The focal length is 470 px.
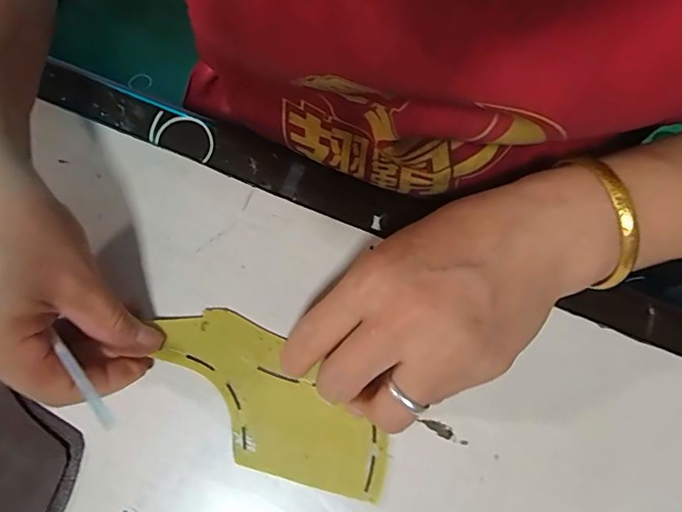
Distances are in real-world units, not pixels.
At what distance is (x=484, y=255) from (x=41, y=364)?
0.195 meters

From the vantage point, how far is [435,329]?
19.1 cm

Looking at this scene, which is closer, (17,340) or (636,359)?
(17,340)

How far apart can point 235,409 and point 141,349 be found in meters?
0.058

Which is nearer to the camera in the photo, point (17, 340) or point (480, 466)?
point (17, 340)

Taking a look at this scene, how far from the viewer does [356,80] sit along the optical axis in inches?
7.33

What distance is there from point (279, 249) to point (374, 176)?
2.85 inches

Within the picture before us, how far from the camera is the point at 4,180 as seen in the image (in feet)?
0.591

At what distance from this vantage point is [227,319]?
25.6 centimetres

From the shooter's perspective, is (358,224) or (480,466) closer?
(480,466)

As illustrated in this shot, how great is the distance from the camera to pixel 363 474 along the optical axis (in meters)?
0.242

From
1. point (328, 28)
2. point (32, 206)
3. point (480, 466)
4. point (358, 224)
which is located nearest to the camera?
point (328, 28)

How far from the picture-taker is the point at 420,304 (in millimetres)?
192

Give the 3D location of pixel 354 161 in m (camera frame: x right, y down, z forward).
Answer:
(0.007, -0.056, 0.278)

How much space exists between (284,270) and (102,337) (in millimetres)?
102

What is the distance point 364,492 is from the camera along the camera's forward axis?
0.240 metres

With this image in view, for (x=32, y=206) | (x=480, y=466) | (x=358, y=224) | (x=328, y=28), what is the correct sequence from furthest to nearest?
(x=358, y=224) > (x=480, y=466) > (x=32, y=206) > (x=328, y=28)

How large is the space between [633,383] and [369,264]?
0.169m

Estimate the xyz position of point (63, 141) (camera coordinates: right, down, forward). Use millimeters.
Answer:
(-172, -71, 273)

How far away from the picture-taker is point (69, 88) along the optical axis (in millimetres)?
295

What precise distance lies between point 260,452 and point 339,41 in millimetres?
196

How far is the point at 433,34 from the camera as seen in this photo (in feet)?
0.478

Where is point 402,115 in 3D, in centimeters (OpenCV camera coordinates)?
(2.9, -6.8, 23.2)
